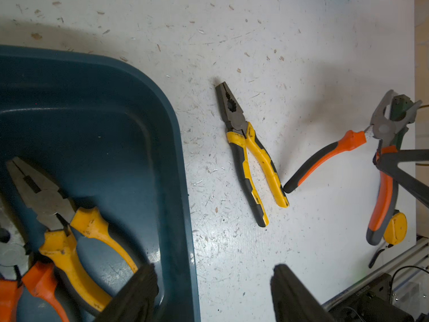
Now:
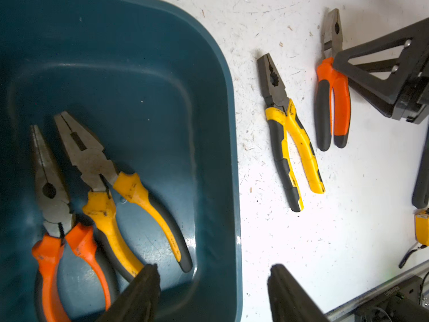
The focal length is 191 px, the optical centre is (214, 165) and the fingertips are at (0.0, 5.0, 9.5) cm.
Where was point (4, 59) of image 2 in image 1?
out of view
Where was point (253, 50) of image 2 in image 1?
[211, 77]
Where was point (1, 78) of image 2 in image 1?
out of view
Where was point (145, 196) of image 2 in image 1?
[105, 229]
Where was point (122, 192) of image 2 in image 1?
[79, 229]
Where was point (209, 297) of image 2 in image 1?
[176, 318]
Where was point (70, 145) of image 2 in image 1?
[23, 189]
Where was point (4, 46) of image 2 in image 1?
out of view
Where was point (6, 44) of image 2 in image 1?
out of view
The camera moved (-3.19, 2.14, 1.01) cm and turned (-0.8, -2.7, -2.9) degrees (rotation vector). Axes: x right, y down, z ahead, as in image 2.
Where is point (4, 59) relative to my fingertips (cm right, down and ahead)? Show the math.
Same point in image 1: out of view, so can't triangulate
Depth by eye ≈ 12.6 cm
Right of the camera ≈ -13.9 cm
Down from the camera ≈ -6.5 cm
Offset = (right, down, depth) - fingertips = (-13.9, -6.5, 12.6) - (0.0, 5.0, 9.5) = (-13.9, -11.5, 3.1) cm
Between the fingers? no
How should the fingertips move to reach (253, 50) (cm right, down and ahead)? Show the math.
Same point in image 1: (211, 77)
Lens distortion: small
Corrected for the turn = (211, 77) rotated by (0.8, 2.7, 2.9) degrees = (225, 74)
Shift in x = 225 - 253 = -28 px
Pixels from centre = 225 - 214 = 11 px
Depth = (focal length · move right - pixels from centre · move ahead) / shift = (191 · (-3.19) - 11 · 1.01) / (-28) = (-609.29 - 11.11) / (-28) = -620.4 / (-28) = 22.2 cm
Right of the camera ≈ 4.5 cm
Down from the camera ≈ -12.6 cm
Offset = (right, down, depth) - fingertips = (4.5, -12.6, 22.2) - (0.0, 5.0, 9.5) = (4.5, -17.6, 12.7) cm
Between the fingers? no
